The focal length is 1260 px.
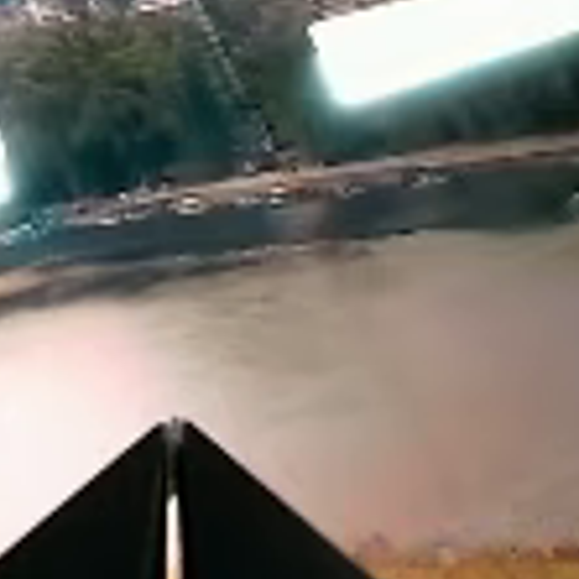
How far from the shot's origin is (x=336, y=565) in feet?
0.41

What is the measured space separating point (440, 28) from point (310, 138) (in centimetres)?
12.3

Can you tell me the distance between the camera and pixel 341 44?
64.2 cm

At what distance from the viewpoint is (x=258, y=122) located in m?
0.59

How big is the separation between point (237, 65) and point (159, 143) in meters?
0.07

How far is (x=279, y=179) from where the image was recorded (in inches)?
23.20

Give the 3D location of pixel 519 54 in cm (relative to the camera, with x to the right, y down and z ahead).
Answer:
(12.5, -12.9, 70.8)

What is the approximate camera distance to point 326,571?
0.12 metres

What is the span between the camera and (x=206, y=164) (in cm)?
57.1

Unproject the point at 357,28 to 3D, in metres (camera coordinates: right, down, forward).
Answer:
(0.034, -0.134, 0.651)

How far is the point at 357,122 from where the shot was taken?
62.8cm

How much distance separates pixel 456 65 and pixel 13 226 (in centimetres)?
28.0

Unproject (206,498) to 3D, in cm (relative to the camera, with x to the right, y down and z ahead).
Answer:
(-0.9, 2.3, 13.7)

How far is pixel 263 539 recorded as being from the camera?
12.7 cm

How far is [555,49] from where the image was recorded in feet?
2.38
